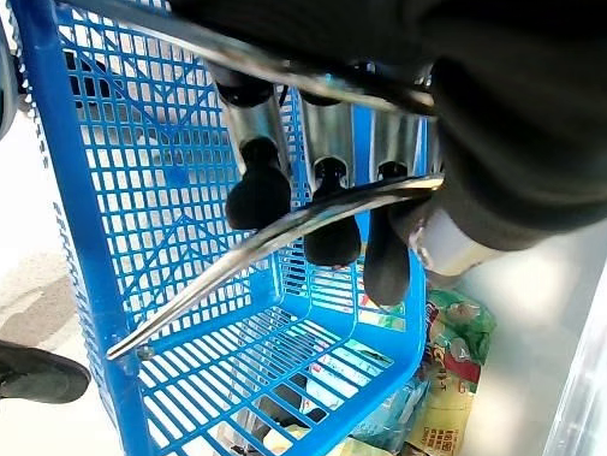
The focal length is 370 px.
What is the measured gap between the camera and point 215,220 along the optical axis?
0.40 m

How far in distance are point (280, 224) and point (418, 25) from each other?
0.05 m

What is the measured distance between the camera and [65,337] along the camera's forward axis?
0.78 m

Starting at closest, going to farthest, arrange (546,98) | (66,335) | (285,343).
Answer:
1. (546,98)
2. (285,343)
3. (66,335)

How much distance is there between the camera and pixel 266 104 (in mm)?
127

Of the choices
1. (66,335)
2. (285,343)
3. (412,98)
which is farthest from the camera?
(66,335)

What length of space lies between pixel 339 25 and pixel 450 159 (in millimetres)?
30

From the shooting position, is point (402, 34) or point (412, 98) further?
point (412, 98)

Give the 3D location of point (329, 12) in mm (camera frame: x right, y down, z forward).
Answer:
(5, -35, 65)

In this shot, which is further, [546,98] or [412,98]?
[412,98]

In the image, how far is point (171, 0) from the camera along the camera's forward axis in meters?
0.08

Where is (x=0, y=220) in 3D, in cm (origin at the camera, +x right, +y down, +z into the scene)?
(-53.3, -0.9, 71.9)

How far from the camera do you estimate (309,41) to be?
0.242ft

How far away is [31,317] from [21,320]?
18mm

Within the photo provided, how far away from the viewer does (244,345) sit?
0.38 metres

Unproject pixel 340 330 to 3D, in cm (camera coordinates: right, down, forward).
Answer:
(4.3, 11.9, 42.5)

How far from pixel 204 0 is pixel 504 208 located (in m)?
0.07

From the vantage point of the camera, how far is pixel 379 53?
71 millimetres

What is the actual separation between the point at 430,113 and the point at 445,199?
0.075ft

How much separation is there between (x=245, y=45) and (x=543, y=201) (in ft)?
0.20

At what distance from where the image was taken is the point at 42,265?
29.77 inches

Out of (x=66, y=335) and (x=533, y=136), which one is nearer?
(x=533, y=136)

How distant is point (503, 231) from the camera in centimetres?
7.3
